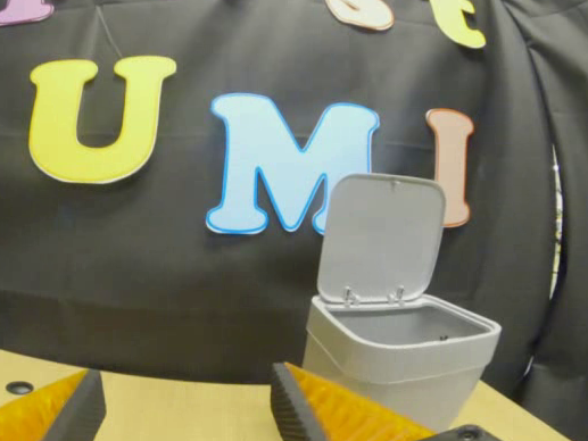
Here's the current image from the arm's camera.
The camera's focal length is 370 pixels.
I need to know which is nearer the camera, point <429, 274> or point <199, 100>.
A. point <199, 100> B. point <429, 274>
B
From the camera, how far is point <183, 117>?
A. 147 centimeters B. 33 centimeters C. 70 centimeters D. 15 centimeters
C
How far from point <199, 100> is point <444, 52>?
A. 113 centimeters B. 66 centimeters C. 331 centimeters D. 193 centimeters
B
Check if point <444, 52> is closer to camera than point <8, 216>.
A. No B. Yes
A
